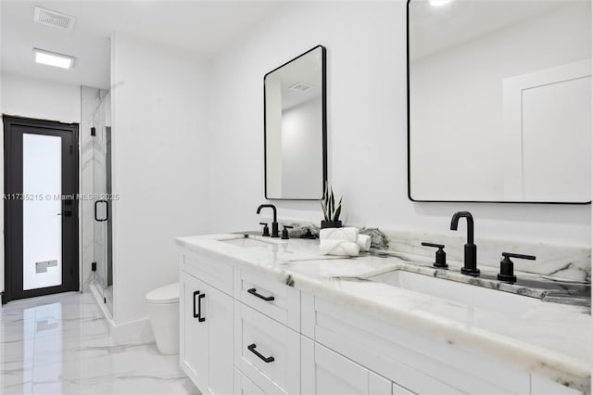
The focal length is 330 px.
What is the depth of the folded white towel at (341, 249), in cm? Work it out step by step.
Opposite edges: (318, 247), (359, 249)
Real size ≈ 17.2 cm
Size in the image = √((359 - 318)² + (249 - 247)²) = 41 px
Distance from the camera = focal length · real size / size in the image = 330 · 17.2 / 41 = 138.4 cm
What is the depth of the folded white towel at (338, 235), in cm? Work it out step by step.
Opposite edges: (319, 233), (358, 234)
Real size ≈ 16.8 cm
Size in the image = √((358 - 319)² + (234 - 233)²) = 39 px
Distance from the camera = focal length · real size / size in the image = 330 · 16.8 / 39 = 142.2 cm
